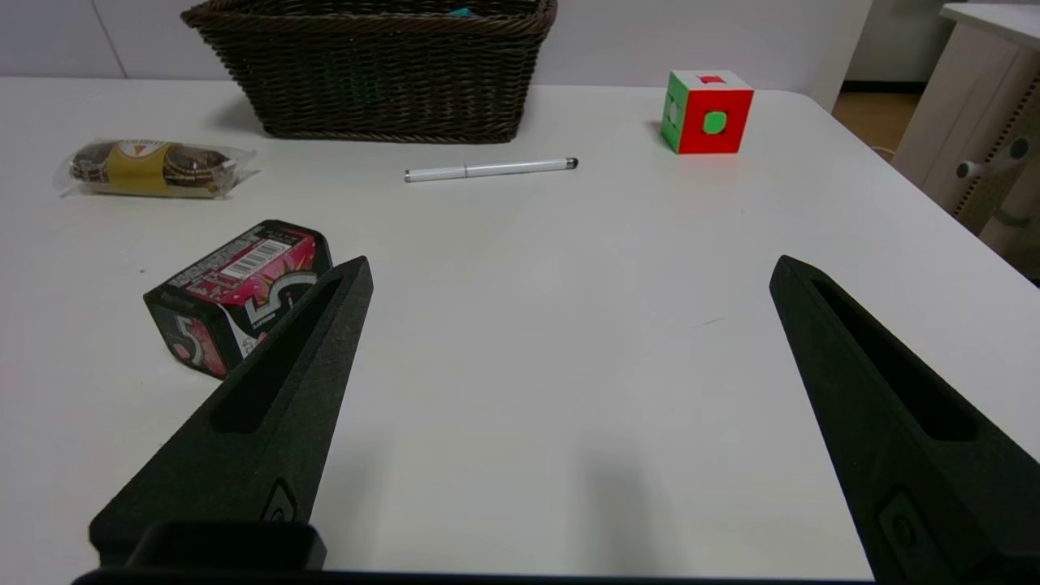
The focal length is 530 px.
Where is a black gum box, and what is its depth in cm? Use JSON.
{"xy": [236, 292], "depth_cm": 23.0}
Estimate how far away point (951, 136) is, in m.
1.215
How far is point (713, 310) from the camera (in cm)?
29.7
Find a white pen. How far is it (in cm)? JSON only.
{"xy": [492, 169], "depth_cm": 42.0}
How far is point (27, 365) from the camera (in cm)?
25.3
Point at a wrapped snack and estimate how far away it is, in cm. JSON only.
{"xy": [150, 166], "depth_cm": 36.9}
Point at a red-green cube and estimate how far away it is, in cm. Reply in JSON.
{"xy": [707, 112], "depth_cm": 44.3}
